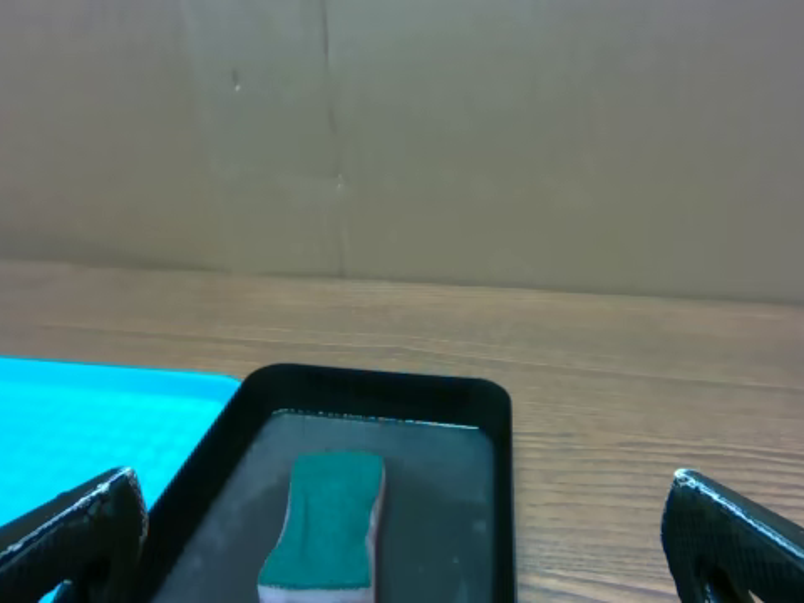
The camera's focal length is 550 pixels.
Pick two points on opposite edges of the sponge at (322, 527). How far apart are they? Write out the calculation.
Real size: about 4.9 cm
Edge pixels: (283, 524), (375, 533)
Apparent size = sqrt((375 - 283)^2 + (533 - 524)^2) = 92 px
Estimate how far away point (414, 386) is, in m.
0.390
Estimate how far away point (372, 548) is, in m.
0.275
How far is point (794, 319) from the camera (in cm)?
54.2
